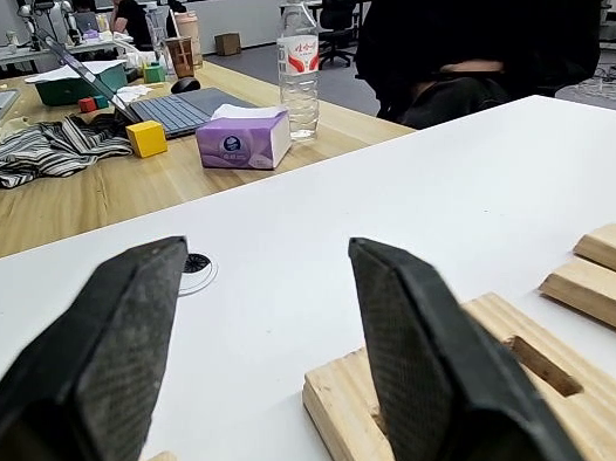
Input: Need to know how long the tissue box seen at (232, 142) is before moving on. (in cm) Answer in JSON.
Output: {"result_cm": 13.7}
